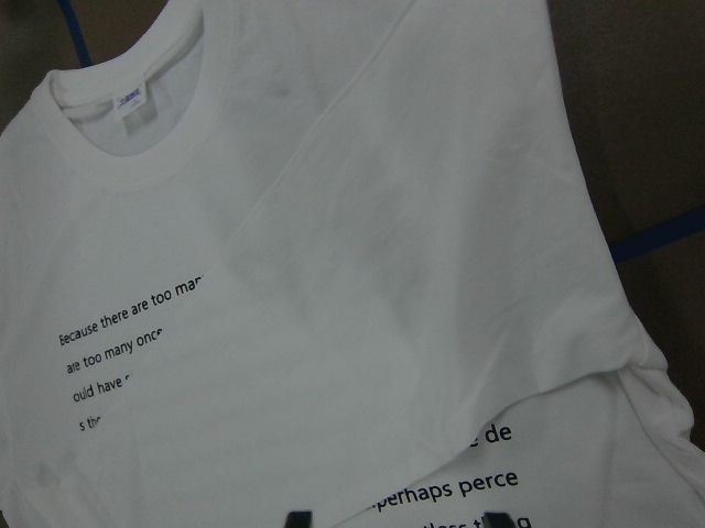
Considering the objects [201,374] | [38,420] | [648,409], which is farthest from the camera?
[38,420]

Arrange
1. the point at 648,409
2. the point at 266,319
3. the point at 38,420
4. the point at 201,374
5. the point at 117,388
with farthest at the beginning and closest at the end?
1. the point at 38,420
2. the point at 117,388
3. the point at 201,374
4. the point at 266,319
5. the point at 648,409

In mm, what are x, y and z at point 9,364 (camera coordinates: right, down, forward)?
(-289, 86, 426)

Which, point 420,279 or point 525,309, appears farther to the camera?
point 420,279

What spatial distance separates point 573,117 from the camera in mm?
250

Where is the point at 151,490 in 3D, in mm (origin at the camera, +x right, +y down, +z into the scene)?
(-145, 163, 364)

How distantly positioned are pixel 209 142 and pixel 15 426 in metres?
0.30

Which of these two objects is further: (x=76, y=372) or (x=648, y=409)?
(x=76, y=372)

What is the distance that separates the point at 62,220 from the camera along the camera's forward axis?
1.296 feet

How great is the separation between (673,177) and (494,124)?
86 mm

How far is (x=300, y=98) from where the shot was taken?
0.31 meters

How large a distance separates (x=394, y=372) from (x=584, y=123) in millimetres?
161

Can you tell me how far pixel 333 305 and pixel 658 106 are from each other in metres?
0.19

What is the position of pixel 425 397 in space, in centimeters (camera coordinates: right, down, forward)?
(3.9, 7.4, 27.8)

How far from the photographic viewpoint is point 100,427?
1.257 ft

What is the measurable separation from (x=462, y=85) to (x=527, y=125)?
41mm

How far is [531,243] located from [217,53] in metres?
0.23

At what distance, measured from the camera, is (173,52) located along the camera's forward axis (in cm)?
34.6

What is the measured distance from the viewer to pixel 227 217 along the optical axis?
1.088ft

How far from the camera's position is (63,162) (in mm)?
393

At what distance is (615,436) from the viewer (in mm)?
241

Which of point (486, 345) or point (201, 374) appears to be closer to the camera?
point (486, 345)

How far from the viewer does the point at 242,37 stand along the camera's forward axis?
12.69 inches
